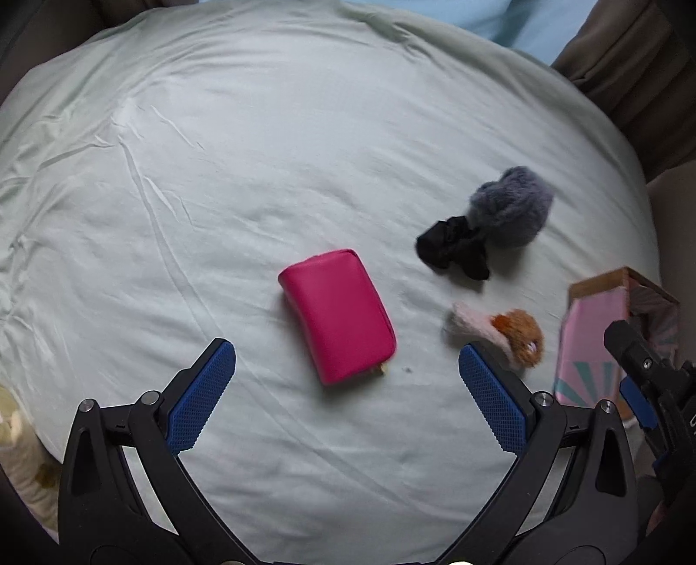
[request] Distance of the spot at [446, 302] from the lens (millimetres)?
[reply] about 251 millimetres
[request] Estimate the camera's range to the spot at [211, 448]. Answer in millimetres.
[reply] about 189 millimetres
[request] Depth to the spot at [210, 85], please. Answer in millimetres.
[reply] about 292 millimetres
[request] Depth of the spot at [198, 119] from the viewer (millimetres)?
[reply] about 275 millimetres
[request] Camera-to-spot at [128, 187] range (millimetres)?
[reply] about 244 millimetres
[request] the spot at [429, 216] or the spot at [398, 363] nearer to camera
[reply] the spot at [398, 363]
